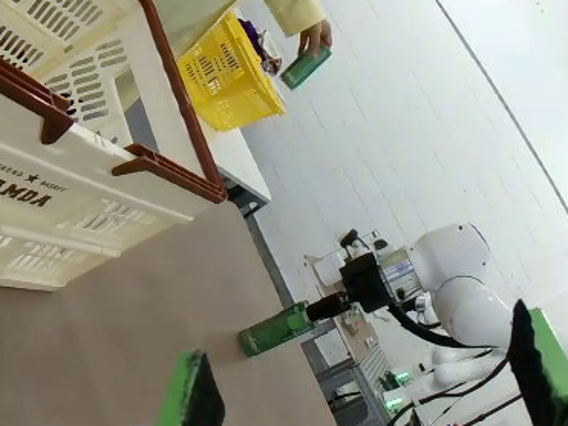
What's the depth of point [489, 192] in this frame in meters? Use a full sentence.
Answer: The estimated depth of point [489, 192] from the camera is 4.34m.
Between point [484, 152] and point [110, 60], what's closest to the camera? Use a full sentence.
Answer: Between point [484, 152] and point [110, 60], the lens is nearest to point [110, 60].
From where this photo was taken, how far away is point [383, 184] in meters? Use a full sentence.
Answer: The depth at point [383, 184] is 4.65m.
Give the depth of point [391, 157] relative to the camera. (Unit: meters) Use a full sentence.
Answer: Measured from the camera, point [391, 157] is 4.63m away.
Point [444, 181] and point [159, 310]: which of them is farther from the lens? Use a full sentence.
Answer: Checking point [444, 181] against point [159, 310], the farther from the camera turns out to be point [444, 181].
